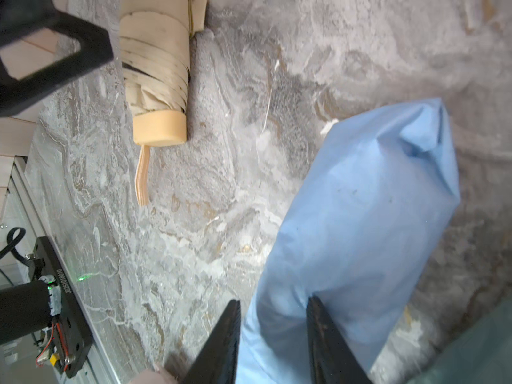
Which one, up or down in the camera frame, makes the tool point straight at the bared beige umbrella @ (156, 76)? Up
Is the bared beige umbrella @ (156, 76) rightward of where the gripper currently is? No
how far do the fingers have to go forward to get to the bared beige umbrella @ (156, 76)
Measure in inches. 5.1 inches
